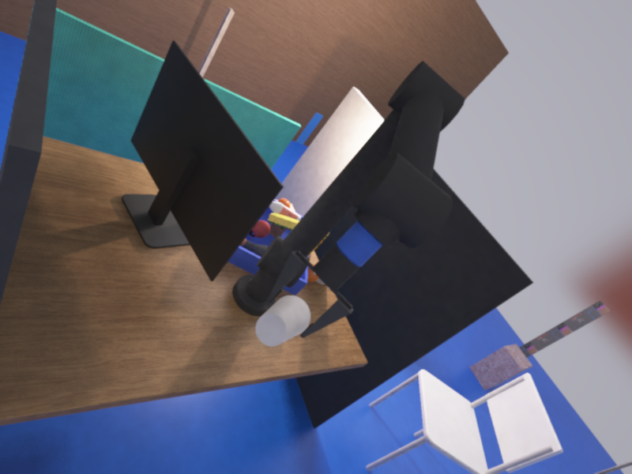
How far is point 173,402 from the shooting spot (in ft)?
5.06

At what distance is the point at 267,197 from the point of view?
2.719ft

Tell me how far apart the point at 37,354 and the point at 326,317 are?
57.5cm

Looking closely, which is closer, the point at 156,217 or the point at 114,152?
the point at 156,217

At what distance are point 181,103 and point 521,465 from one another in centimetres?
207.9

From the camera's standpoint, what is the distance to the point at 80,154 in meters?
1.11

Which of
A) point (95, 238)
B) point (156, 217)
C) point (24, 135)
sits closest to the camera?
point (24, 135)

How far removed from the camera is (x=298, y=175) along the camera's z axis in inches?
113.94

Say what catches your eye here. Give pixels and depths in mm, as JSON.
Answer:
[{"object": "monitor", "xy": [202, 173], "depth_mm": 966}, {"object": "cup", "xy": [283, 321], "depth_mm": 570}, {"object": "bottle", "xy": [284, 210], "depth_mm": 1432}]

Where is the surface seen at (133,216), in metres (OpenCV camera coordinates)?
(-0.545, -0.063, 1.055)

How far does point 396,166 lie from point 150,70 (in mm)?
1210

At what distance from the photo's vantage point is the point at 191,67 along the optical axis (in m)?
0.96

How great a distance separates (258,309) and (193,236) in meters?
0.29

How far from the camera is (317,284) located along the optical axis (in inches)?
55.12

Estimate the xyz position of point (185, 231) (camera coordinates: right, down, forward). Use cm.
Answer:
(-38.3, -1.7, 103.2)

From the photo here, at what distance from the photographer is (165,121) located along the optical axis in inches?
41.47

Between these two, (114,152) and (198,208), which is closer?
(198,208)

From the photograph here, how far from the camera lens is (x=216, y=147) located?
0.92 m
